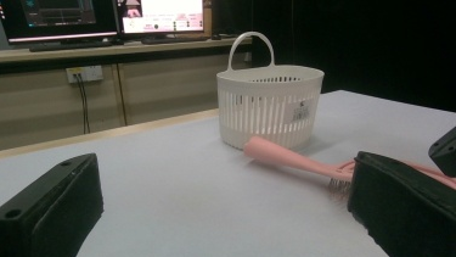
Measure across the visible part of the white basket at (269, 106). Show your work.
Real span: about 13.7 cm
Edges: (218, 83), (316, 104)
Span in the image = sqrt((316 - 218)^2 + (104 - 83)^2) = 100 px
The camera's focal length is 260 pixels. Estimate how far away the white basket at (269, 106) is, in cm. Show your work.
Depth = focal length * real span / span in the image = 260 * 13.7 / 100 = 35.6 cm
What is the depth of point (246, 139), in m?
0.37
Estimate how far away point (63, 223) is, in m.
0.07
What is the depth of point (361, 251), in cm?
21.1
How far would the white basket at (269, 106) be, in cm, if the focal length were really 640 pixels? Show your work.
Depth = focal length * real span / span in the image = 640 * 13.7 / 100 = 87.7 cm
